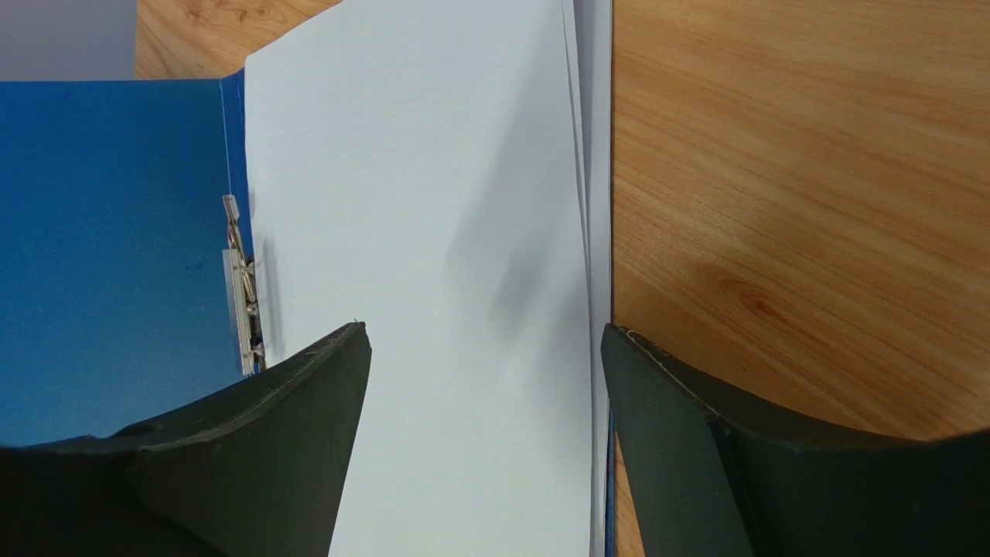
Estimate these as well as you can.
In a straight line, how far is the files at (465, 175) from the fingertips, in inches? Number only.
2.5

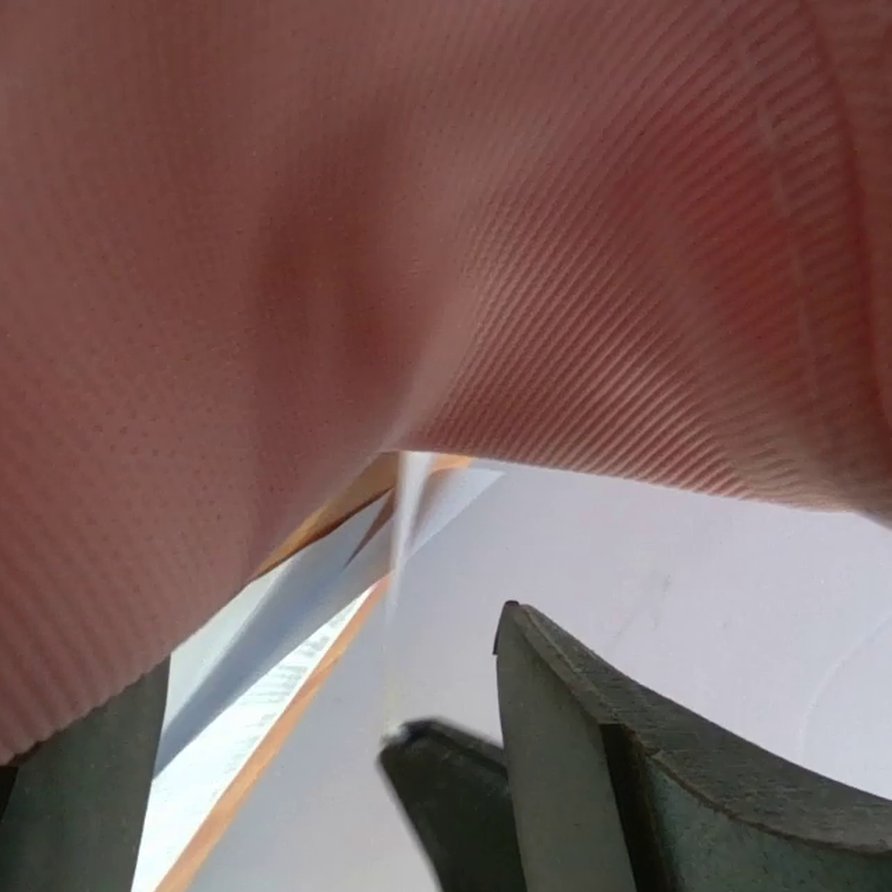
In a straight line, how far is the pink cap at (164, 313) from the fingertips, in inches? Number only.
3.2

